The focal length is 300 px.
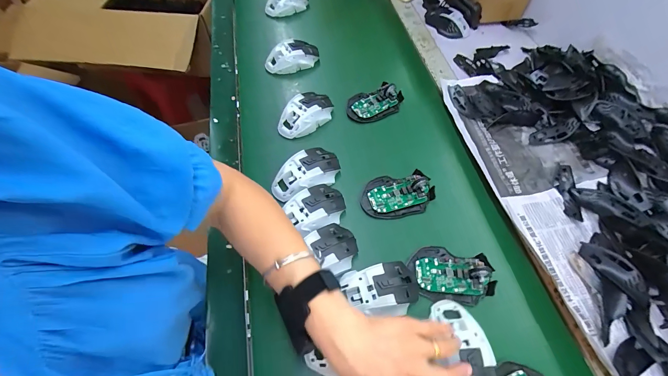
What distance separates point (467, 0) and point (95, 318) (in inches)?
35.54

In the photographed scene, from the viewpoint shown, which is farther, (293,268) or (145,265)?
(293,268)

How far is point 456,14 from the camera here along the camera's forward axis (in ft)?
2.336

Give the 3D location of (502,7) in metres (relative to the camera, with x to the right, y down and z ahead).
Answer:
(0.415, -0.443, 0.746)

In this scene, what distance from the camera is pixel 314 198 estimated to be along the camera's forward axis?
0.445m

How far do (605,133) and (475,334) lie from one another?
427 millimetres

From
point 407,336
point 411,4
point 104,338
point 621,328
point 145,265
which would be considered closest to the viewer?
point 104,338

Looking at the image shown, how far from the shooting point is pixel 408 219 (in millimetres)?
468

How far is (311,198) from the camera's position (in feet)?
1.460

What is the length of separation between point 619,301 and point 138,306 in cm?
55.0

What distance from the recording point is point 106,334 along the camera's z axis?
0.666ft

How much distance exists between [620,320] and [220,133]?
2.177 ft

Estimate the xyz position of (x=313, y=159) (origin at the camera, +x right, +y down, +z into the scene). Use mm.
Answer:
(-33, -44, 481)

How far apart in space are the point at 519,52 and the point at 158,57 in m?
1.129

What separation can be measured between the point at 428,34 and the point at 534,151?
15.01 inches

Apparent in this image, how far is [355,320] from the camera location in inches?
10.97

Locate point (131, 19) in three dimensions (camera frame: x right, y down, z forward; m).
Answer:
(-0.668, -0.554, 1.001)

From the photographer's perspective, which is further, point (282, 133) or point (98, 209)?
point (282, 133)

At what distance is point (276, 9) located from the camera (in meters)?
0.776

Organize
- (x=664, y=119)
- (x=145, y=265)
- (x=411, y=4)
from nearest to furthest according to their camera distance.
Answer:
(x=145, y=265)
(x=664, y=119)
(x=411, y=4)

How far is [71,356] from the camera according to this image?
0.183m

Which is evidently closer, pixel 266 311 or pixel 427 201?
pixel 266 311

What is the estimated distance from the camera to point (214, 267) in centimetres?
41.7
